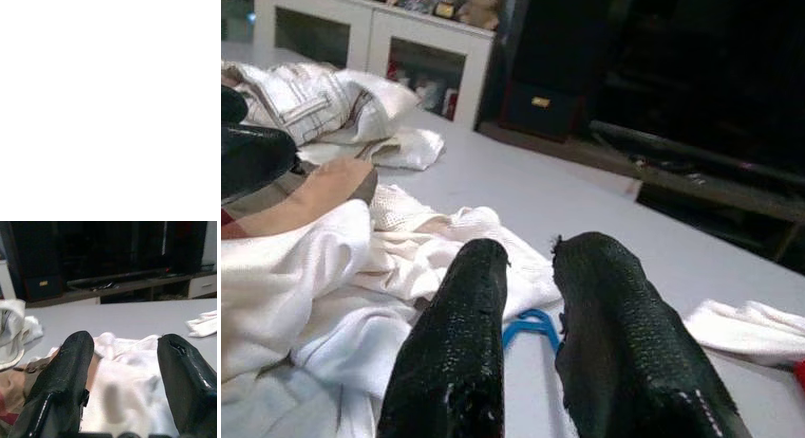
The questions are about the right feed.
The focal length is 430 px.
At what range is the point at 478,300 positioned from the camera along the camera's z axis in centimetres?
7.3

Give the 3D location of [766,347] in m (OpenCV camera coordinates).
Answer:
(0.204, 0.103, 0.352)

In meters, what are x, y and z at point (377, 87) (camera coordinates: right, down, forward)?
(-0.154, -0.149, 0.471)

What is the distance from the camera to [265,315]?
207mm

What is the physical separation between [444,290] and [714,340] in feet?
1.124

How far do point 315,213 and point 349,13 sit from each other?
1156 mm

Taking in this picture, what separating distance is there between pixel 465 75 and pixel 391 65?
24.1 centimetres

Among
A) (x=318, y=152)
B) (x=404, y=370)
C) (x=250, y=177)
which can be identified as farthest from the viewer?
(x=318, y=152)

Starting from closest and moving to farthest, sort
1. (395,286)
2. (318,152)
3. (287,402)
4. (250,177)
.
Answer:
(250,177) → (287,402) → (395,286) → (318,152)

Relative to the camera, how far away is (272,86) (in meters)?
0.421

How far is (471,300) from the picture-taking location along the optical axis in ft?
0.237

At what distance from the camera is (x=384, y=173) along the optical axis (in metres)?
0.521

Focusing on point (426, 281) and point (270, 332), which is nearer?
point (270, 332)

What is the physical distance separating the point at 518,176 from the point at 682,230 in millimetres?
252

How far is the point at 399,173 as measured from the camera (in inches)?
21.03

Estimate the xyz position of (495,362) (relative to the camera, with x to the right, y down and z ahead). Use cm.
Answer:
(-0.3, 2.1, 6.2)

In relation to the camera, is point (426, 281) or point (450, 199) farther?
point (450, 199)

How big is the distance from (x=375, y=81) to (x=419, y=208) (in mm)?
226

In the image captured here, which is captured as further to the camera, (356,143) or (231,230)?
(356,143)

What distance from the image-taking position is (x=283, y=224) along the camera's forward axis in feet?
0.817

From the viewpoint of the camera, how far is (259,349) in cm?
20.4

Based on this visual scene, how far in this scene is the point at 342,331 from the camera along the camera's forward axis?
220 millimetres

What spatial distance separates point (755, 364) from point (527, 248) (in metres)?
0.219
